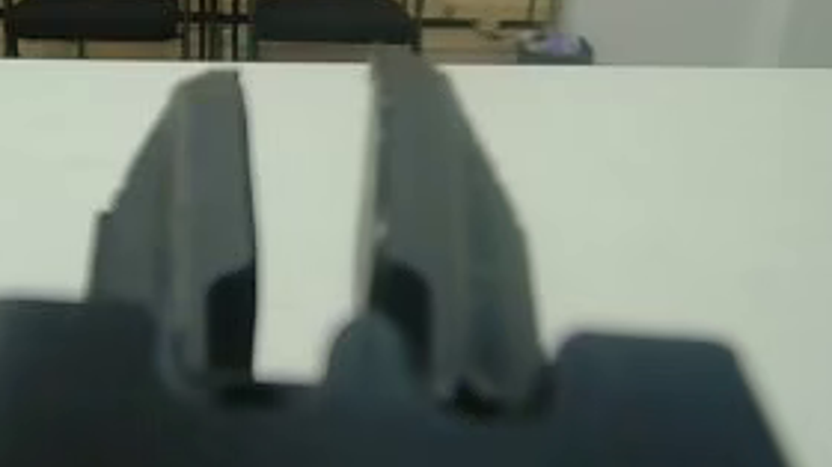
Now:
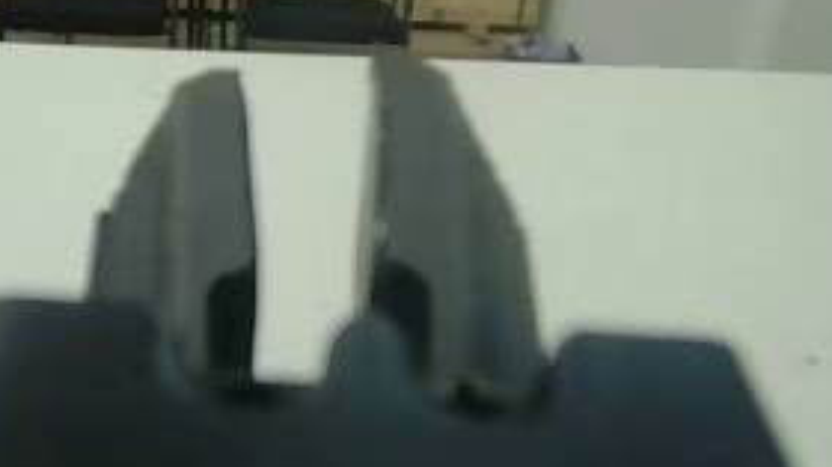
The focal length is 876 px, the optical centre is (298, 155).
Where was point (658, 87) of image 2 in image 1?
[682, 89]
